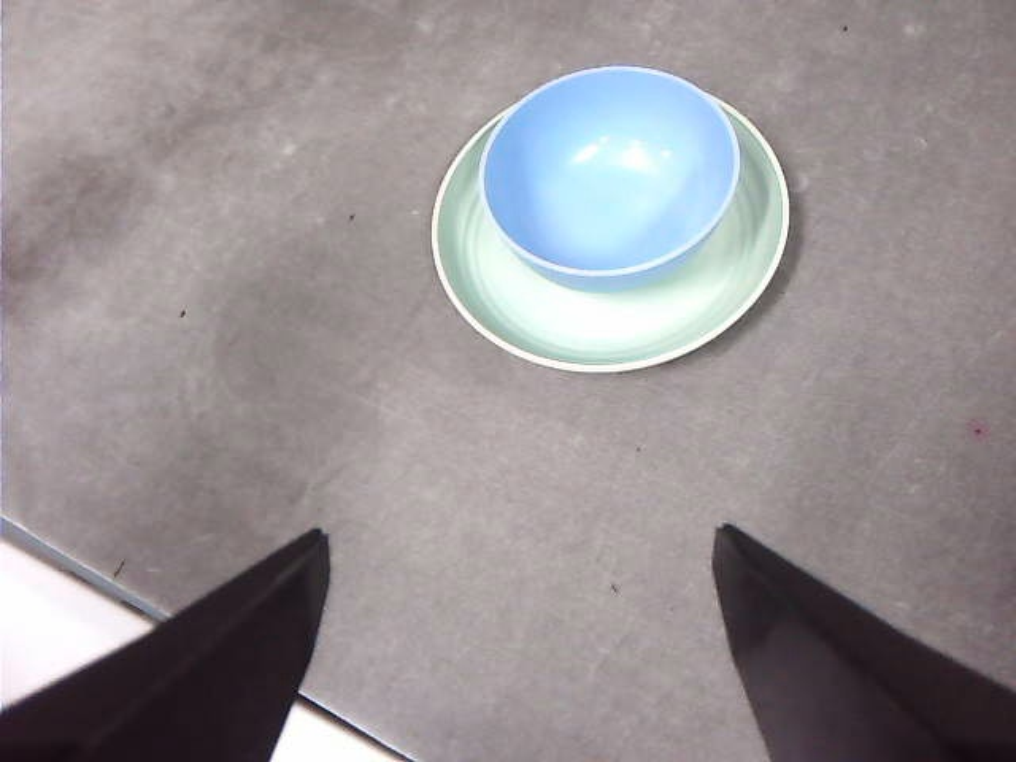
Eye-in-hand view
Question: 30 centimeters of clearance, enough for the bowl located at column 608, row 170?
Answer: yes

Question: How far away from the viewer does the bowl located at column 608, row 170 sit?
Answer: 44.5 centimeters or so.

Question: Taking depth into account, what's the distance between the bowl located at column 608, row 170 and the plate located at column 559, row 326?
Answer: Roughly 11.2 centimeters.

